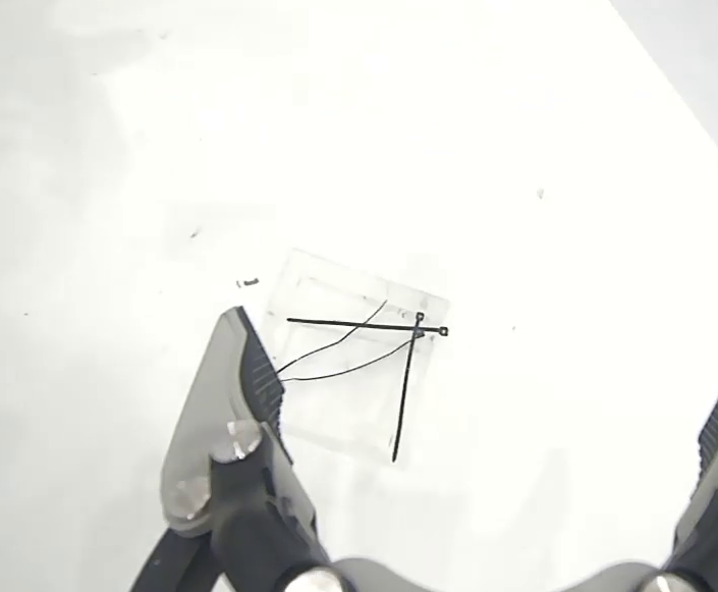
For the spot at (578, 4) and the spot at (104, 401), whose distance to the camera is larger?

The spot at (578, 4)

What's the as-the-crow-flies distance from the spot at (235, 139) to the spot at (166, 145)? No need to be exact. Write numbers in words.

Four centimetres

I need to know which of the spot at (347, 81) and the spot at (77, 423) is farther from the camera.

The spot at (347, 81)

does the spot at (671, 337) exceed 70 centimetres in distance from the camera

No

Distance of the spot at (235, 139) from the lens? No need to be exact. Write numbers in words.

Thirty-four centimetres

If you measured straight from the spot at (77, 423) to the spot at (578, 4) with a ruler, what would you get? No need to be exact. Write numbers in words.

Forty-nine centimetres

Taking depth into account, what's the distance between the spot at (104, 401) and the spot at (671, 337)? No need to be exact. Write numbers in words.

Thirty-six centimetres

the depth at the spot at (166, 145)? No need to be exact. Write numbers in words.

Thirty-three centimetres

